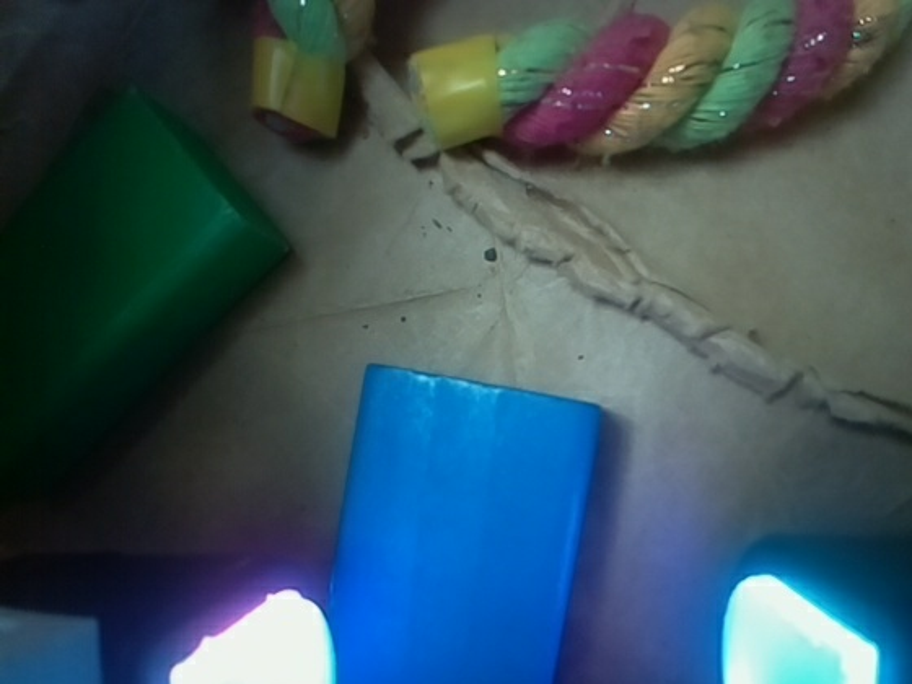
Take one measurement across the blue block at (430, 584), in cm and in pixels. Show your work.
Physical size ≈ 3.4 cm
Endpoints: (333, 568), (565, 607)
Size in pixels = √((565 - 333)² + (607 - 568)²) = 235 px
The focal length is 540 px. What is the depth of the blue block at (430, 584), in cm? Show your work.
Depth = focal length · physical size / size in pixels = 540 · 3.4 / 235 = 7.8 cm
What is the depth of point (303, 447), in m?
0.10
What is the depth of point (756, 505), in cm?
8.6
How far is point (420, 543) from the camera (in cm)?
7.7
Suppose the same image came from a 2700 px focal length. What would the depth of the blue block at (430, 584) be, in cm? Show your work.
Depth = focal length · physical size / size in pixels = 2700 · 3.4 / 235 = 39.1 cm
